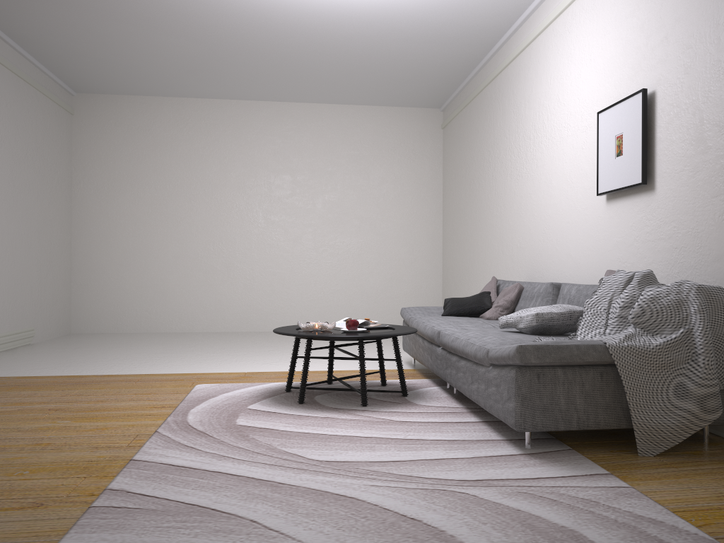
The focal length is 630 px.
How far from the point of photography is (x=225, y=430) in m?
3.17

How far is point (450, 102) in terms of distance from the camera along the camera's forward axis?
8.62m

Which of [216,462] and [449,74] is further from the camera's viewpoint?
[449,74]

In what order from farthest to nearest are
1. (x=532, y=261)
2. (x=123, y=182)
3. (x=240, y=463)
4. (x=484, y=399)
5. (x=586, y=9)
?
(x=123, y=182)
(x=532, y=261)
(x=586, y=9)
(x=484, y=399)
(x=240, y=463)

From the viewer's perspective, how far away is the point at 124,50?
22.2ft

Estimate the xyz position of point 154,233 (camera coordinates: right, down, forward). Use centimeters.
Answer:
(-316, -52, 852)

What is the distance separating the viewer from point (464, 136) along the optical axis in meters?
7.95

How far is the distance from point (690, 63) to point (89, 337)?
723 cm

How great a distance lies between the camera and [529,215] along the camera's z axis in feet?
18.8

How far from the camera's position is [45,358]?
5.91 metres

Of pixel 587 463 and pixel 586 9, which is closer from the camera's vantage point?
pixel 587 463

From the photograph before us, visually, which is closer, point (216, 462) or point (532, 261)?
point (216, 462)

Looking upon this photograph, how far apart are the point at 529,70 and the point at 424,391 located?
3223 millimetres

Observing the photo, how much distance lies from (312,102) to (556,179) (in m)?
4.67

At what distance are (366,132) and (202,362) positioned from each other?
450 cm

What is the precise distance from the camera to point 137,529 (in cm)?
194

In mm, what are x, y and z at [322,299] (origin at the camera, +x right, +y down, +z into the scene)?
(-918, 385, 8850)

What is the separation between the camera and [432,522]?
201 centimetres

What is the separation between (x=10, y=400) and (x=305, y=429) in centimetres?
208

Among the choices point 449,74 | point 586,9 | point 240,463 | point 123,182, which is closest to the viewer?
point 240,463

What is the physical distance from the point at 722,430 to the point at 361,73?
18.9 feet

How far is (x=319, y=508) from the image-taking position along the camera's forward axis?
2122 mm

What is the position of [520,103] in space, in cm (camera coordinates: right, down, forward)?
(127, -161, 596)
